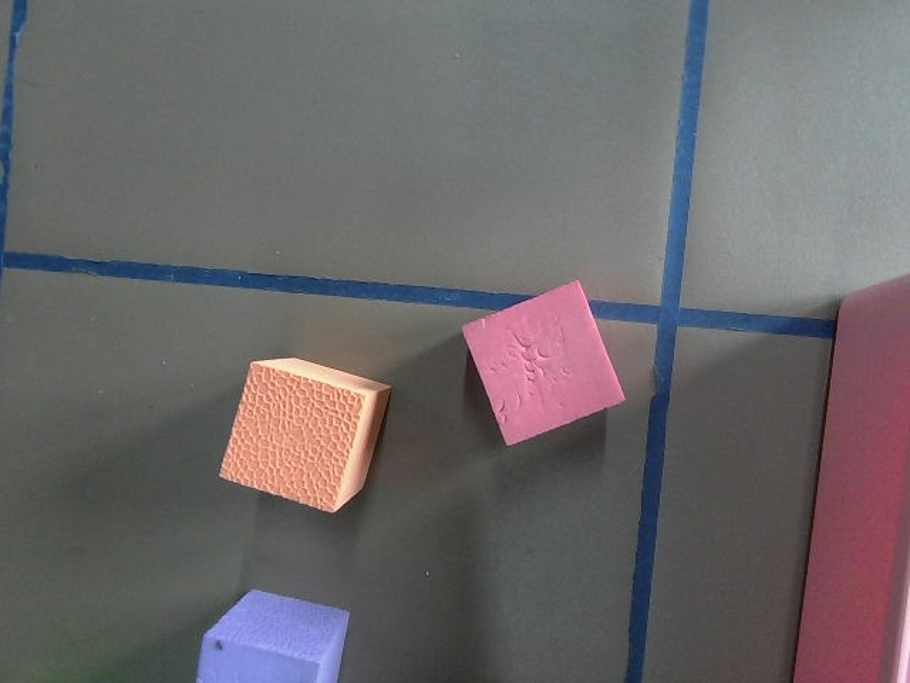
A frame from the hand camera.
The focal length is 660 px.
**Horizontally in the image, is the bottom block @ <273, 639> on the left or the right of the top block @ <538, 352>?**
left

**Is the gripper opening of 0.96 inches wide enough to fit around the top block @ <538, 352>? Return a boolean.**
false

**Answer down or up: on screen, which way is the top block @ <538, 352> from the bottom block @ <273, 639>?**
up

